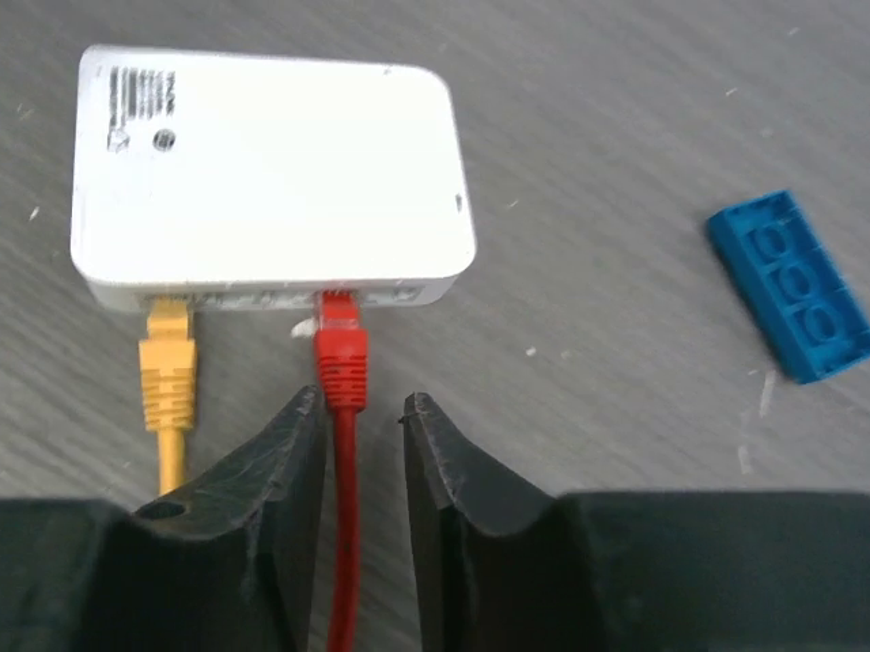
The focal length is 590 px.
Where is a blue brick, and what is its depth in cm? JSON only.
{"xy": [816, 326], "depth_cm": 19.8}
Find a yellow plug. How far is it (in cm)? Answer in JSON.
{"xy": [167, 349], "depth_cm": 14.1}
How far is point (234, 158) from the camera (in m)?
0.152
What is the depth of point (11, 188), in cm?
16.2
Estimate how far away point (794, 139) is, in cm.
23.8
